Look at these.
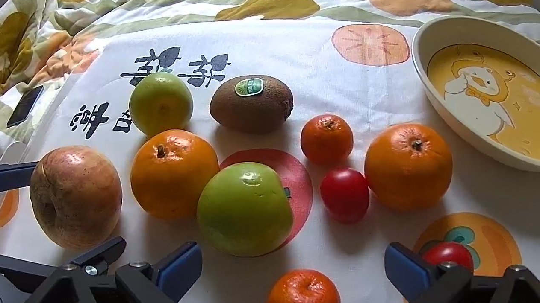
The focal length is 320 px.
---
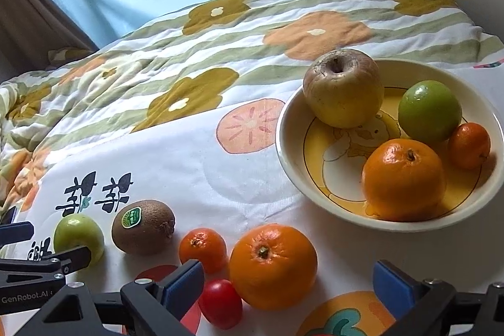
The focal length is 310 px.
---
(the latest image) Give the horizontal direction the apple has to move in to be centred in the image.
Left.
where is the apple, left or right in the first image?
Left.
